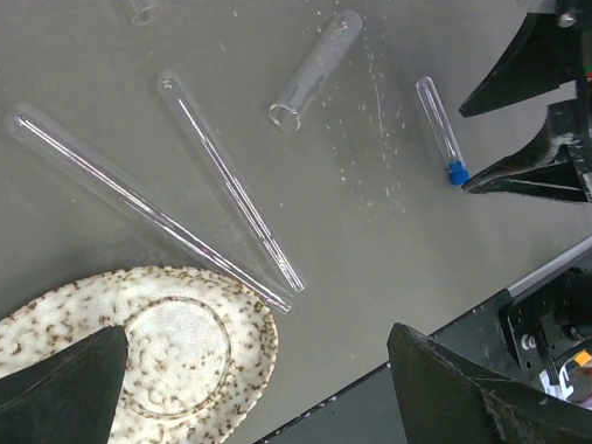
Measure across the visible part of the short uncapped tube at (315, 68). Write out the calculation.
True size ≈ 2.1 cm
Endpoints: (303, 60), (329, 77)
Size in pixels = sqrt((329 - 303)^2 + (77 - 60)^2) = 31 px
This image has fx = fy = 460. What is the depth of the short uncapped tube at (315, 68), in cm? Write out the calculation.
Distance = focal length * true size / size in pixels = 460 * 2.1 / 31 = 31.2 cm
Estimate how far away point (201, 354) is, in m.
0.258
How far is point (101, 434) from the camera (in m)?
0.126
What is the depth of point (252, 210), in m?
0.281
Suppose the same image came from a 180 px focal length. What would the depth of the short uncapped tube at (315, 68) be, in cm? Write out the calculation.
Distance = focal length * true size / size in pixels = 180 * 2.1 / 31 = 12.2 cm
